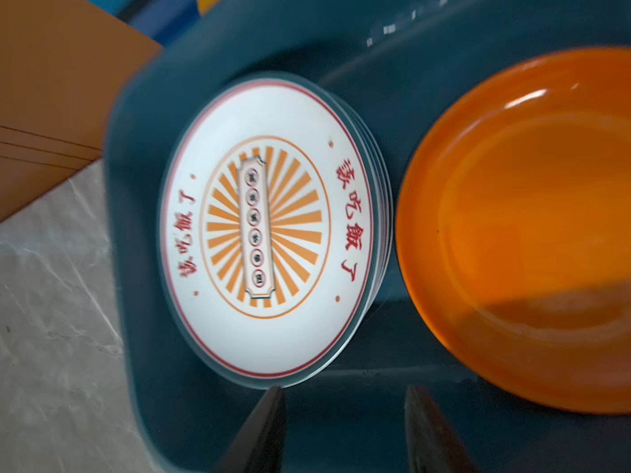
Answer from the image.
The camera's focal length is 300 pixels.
Query: Q: distance between the orange plate seen at (585, 229) and the spot at (60, 396) (cm)? Reply in plain English.
Result: Straight line: 57.9 cm.
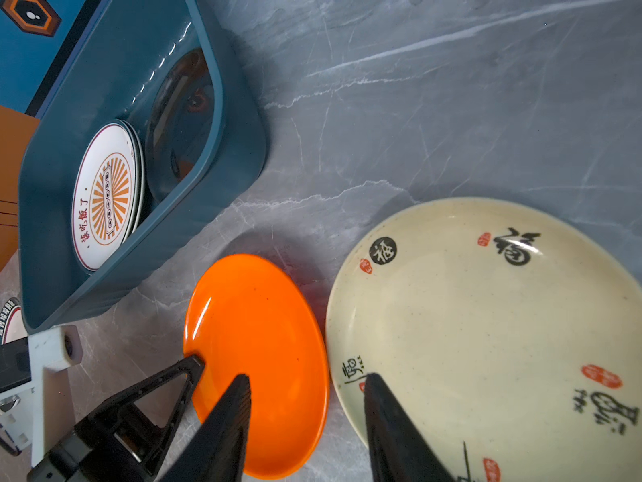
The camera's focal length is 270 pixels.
Query: Q: distance between the spot at (463, 425) and the cream plate seen at (505, 333) (cm)? Reply in plain English.
Result: Straight line: 5.2 cm.
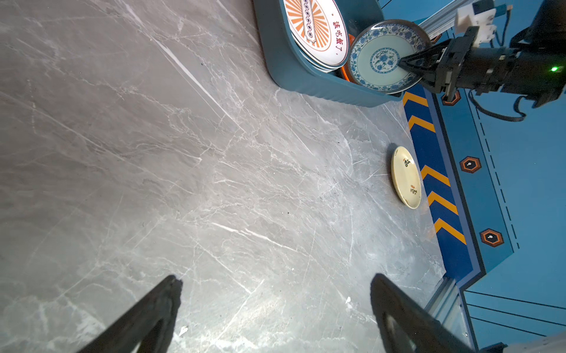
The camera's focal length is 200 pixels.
Query: Q: distance between the teal floral plate seen at (376, 58) and the cream plate seen at (405, 176) (cm)? Reply in plain English.
Result: Straight line: 29.9 cm.
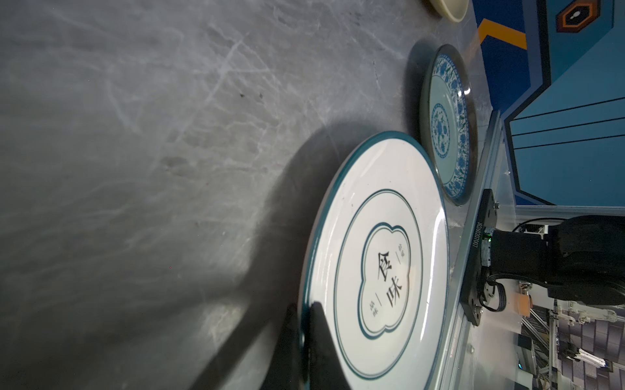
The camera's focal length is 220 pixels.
Query: Q: distance between the floral plate seen at (446, 124) and the spot at (320, 56) (cm)? Reply in plain English.
Result: Straight line: 19.7 cm.
